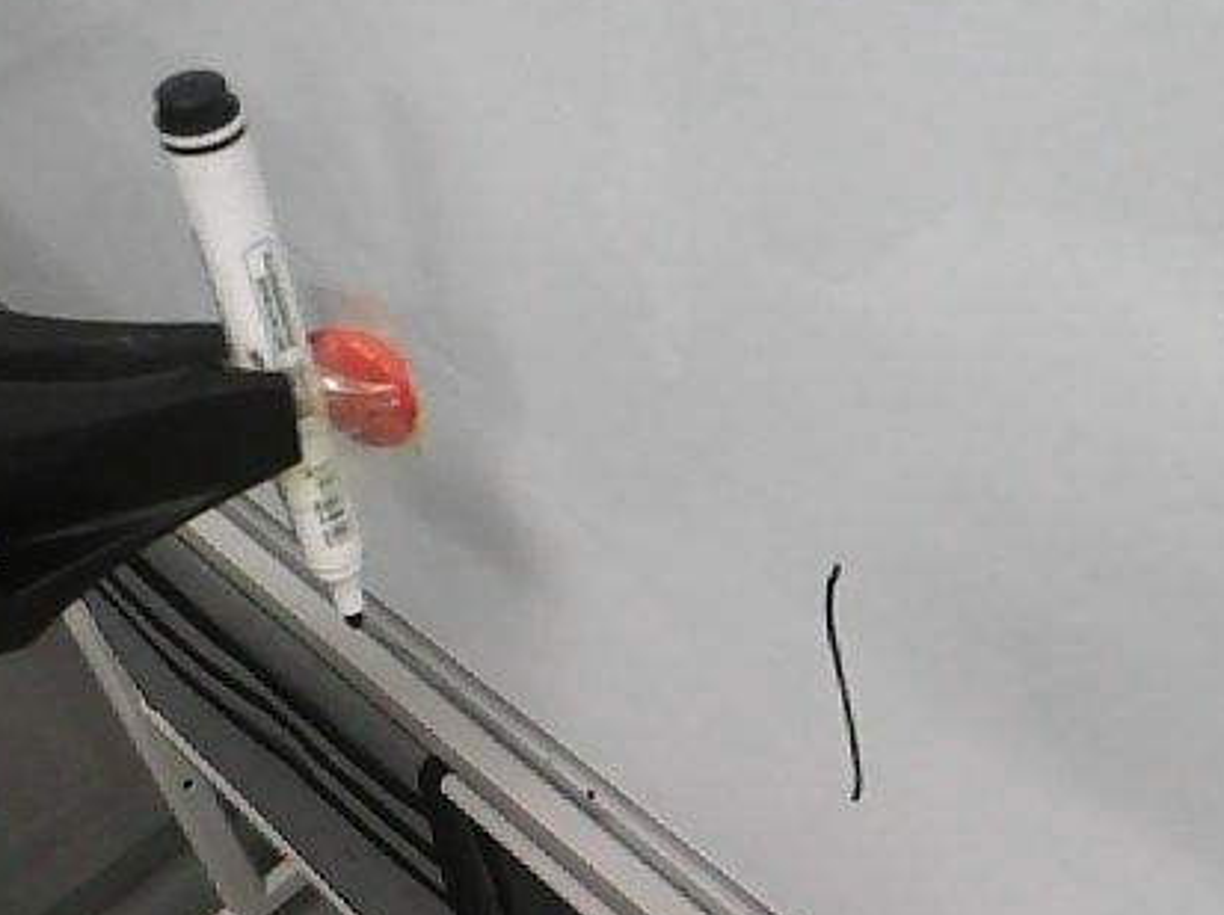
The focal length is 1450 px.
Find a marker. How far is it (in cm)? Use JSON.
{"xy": [197, 114], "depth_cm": 23.9}
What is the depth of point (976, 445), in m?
0.23
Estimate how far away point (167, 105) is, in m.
0.24
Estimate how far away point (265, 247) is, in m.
0.26
